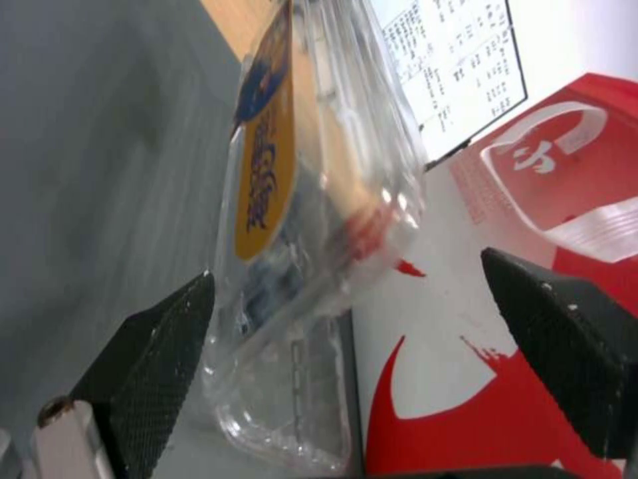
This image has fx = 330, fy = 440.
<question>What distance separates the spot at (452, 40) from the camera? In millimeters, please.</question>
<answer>2258 millimeters</answer>
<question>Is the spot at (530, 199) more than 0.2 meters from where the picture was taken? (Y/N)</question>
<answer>Y</answer>
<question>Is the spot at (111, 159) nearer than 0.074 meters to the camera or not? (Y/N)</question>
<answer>N</answer>
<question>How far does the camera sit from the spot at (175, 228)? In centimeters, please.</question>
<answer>17.0 centimeters</answer>
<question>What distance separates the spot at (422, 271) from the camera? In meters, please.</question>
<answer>0.301 meters</answer>
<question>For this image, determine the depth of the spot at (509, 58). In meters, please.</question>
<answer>2.329 meters</answer>
